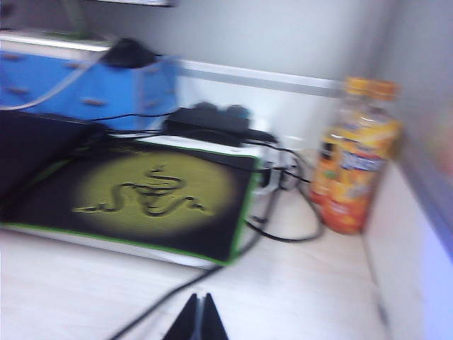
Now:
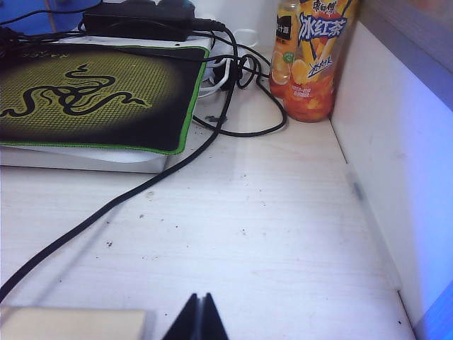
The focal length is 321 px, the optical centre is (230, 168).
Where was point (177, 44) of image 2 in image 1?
[234, 151]
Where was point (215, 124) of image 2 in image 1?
[258, 225]
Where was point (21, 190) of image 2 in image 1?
[98, 270]
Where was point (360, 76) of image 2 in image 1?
[390, 208]
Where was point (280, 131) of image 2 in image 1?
[315, 239]
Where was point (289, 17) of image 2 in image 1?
[332, 144]
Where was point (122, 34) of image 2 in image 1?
[191, 136]
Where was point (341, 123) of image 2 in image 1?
[372, 241]
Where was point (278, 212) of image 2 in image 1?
[308, 325]
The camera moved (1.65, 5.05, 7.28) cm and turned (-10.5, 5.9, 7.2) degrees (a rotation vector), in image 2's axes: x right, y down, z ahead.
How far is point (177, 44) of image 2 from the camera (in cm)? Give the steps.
Same point in image 1: (234, 151)
Lens distortion: small
Without the rotation = (234, 151) rotated by (10.5, -5.9, -7.2) degrees = (194, 92)
Parallax in y = 92 - 44 = 48 px
Pixels from centre = 92 - 168 = -76 px
Depth = (focal length * move down - pixels from centre * move ahead) / parallax = (321 * 5.05 - (-76) * 7.28) / 48 = (1621.05 - (-553.28)) / 48 = 2174.33 / 48 = 45.3 cm
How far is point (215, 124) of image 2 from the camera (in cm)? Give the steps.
Same point in image 1: (258, 225)
Lens distortion: small
Without the rotation = (258, 225) rotated by (10.5, -5.9, -7.2) degrees = (228, 164)
Parallax in y = 164 - 124 = 40 px
Pixels from centre = 164 - 168 = -4 px
Depth = (focal length * move down - pixels from centre * move ahead) / parallax = (321 * 5.05 - (-4) * 7.28) / 40 = (1621.05 - (-29.12)) / 40 = 1650.17 / 40 = 41.3 cm
